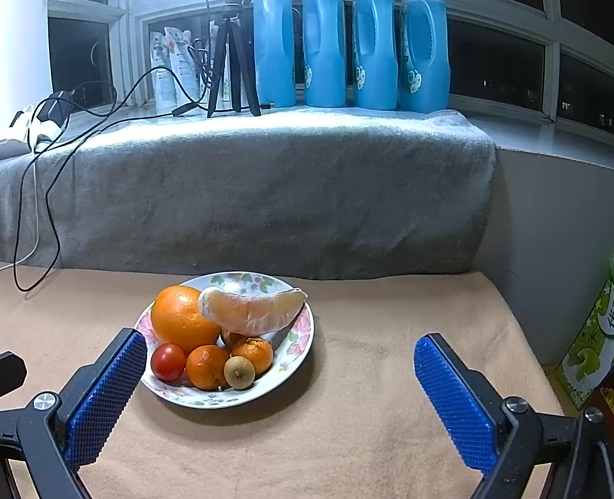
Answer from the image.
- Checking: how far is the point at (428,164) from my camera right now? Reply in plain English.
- I'd say 0.327 metres.
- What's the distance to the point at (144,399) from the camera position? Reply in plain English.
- Depth: 0.246 metres.
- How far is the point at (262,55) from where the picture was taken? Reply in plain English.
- Roughly 0.484 metres.
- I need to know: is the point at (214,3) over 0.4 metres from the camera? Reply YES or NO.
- YES
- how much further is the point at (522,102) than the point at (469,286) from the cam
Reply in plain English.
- Around 0.593 metres, I think.
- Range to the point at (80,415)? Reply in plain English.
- It's roughly 0.059 metres from the lens.
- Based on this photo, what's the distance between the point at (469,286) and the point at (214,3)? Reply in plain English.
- Straight line: 1.065 metres.
